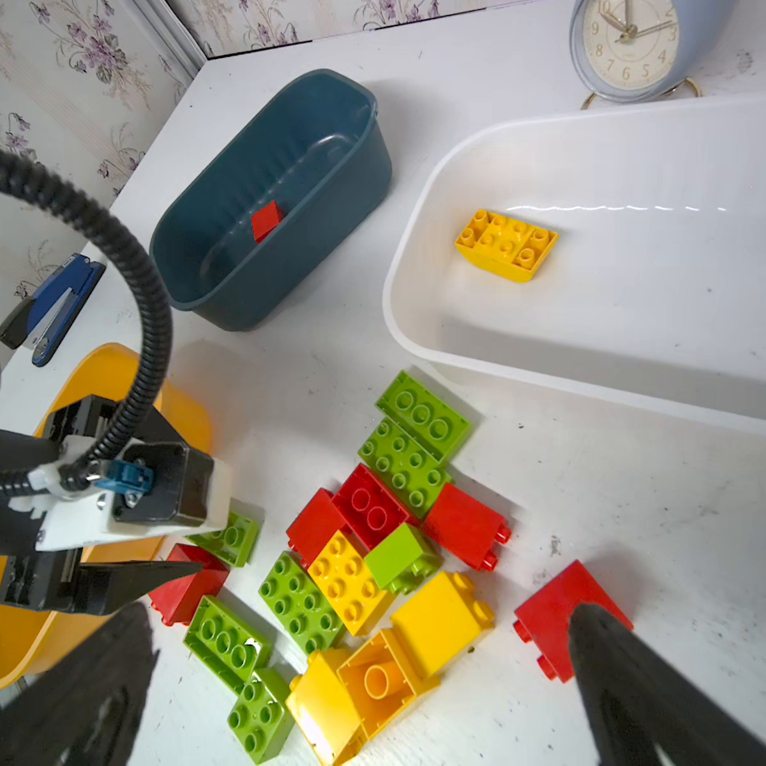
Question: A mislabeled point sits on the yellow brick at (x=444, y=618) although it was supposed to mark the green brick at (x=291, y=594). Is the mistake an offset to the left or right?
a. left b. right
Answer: b

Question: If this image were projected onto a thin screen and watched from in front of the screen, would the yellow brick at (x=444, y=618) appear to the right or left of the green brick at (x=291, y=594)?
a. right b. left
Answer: a

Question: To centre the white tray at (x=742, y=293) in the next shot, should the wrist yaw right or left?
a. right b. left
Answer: a

